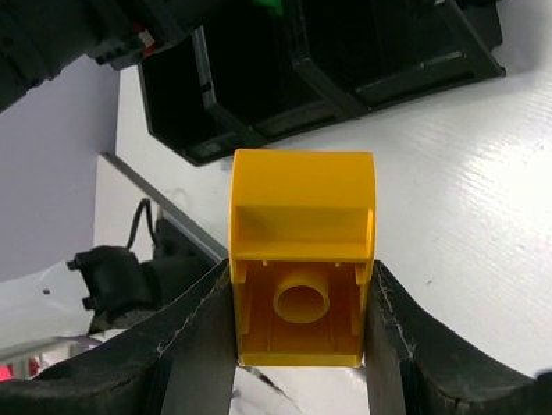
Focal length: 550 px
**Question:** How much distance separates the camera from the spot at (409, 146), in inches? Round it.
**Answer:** ~16 in.

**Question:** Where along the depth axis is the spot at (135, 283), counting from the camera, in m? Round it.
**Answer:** ~0.59 m.

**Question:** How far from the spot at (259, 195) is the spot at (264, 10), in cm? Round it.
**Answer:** ~42 cm.

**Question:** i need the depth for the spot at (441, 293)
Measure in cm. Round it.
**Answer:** ~41 cm.

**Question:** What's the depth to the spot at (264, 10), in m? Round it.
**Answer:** ~0.50 m.

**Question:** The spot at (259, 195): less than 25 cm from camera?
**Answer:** Yes.

